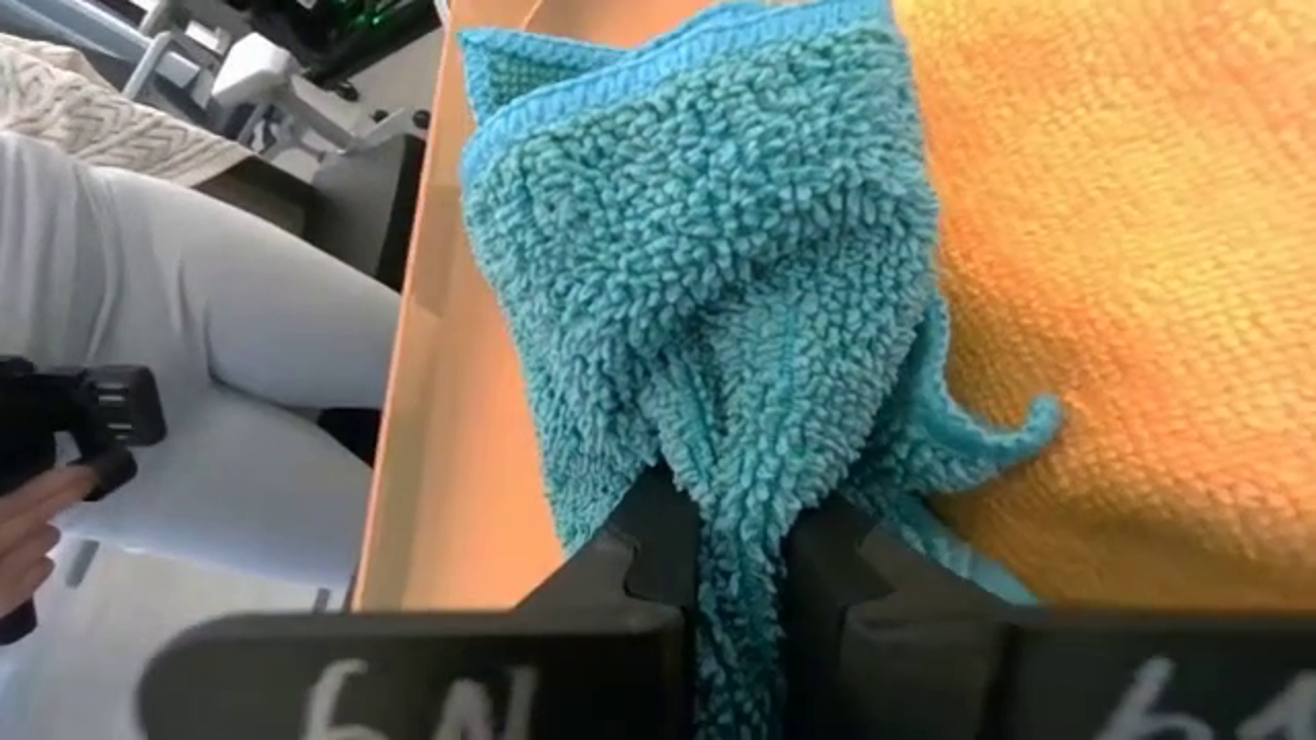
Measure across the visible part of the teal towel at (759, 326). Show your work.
Actual size ≈ 5.7 cm
Opposite edges: (535, 421), (935, 252)
Size in pixels = √((935 - 535)² + (421 - 252)²) = 434 px
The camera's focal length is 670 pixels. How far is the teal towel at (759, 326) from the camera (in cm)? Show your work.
Distance = focal length · actual size / size in pixels = 670 · 5.7 / 434 = 8.8 cm
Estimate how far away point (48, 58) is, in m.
0.980
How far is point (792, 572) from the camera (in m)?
0.073
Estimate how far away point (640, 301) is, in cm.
8.3
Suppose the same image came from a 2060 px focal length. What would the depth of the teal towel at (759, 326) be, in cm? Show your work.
Distance = focal length · actual size / size in pixels = 2060 · 5.7 / 434 = 27.1 cm
